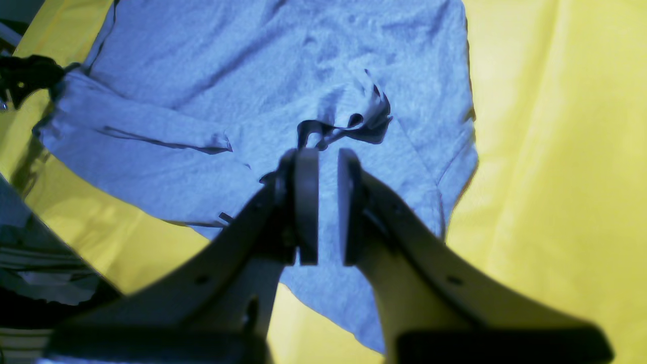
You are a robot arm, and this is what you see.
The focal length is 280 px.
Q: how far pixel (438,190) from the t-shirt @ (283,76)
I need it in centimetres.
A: Approx. 21.2 centimetres.
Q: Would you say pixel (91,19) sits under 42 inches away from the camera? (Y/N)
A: Y.
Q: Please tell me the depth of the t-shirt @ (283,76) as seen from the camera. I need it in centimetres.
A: Approx. 31.7 centimetres.
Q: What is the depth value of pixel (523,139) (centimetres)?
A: Approx. 21.6 centimetres.
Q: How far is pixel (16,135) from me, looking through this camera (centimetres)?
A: Approx. 49.9 centimetres.
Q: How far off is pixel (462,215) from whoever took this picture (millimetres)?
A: Approx. 213 millimetres.
